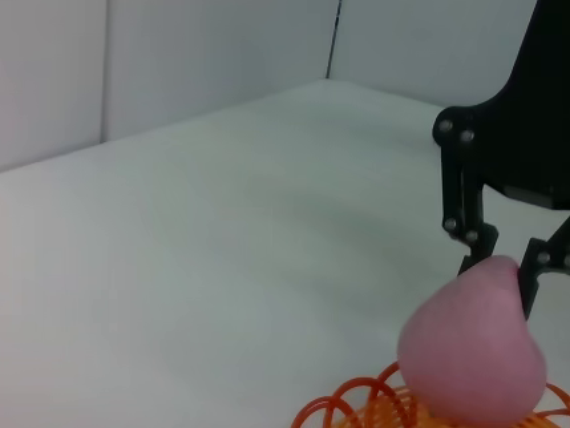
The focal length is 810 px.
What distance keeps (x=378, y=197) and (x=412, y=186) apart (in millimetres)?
46

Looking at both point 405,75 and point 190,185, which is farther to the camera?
point 405,75

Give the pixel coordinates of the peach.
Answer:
(472, 352)

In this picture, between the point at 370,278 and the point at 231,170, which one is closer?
the point at 370,278

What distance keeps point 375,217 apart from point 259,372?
0.227 meters

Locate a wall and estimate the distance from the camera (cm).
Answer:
(81, 25), 59.7 cm

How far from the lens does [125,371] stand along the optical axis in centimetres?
38.7

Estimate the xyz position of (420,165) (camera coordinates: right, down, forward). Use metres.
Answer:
(0.120, -0.043, 0.719)

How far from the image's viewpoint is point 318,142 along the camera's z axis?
74.0 centimetres

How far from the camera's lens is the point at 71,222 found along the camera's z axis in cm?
52.4

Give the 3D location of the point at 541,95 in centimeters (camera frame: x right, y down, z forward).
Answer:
(9.9, -4.6, 31.5)

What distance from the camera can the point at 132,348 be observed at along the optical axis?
0.405 meters

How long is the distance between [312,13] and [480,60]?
187 mm

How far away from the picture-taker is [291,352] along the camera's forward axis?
1.375 ft

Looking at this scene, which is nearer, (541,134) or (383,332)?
(541,134)

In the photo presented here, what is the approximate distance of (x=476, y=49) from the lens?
34.40 inches

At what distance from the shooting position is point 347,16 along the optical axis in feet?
3.038

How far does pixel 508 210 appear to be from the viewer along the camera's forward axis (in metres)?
0.644

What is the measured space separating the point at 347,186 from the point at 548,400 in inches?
10.94
